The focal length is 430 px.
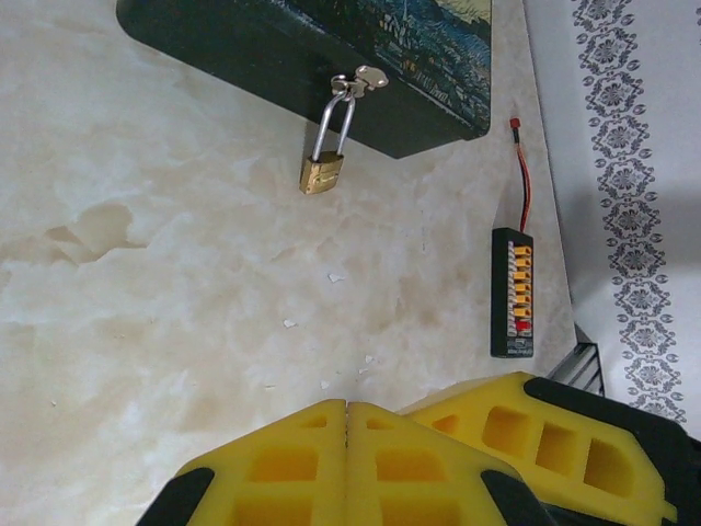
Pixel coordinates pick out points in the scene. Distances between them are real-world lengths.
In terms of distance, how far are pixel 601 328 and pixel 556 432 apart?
0.673m

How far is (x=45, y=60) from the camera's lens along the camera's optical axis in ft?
0.678

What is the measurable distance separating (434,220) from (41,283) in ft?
1.042

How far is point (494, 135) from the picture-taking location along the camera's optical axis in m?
0.506

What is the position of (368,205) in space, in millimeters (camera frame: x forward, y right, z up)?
(353, 21, 50)

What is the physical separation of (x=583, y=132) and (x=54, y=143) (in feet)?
2.203

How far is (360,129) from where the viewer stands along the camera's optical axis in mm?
326

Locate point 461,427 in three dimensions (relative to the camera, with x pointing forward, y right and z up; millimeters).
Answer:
(108, 30, -40)

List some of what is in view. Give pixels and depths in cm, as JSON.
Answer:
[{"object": "latch", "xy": [358, 82], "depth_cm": 25.4}, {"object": "padlock", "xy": [323, 174], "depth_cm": 29.8}]

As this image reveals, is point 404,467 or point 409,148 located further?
point 409,148

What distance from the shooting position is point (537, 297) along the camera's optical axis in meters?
0.555

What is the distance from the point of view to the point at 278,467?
0.073 meters

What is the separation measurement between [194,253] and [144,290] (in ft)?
0.116

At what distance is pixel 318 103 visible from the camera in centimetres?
29.2

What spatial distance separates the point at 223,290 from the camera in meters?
0.263

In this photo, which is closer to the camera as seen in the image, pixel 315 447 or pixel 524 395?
pixel 315 447

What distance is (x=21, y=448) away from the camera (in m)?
0.191

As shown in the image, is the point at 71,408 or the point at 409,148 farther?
the point at 409,148
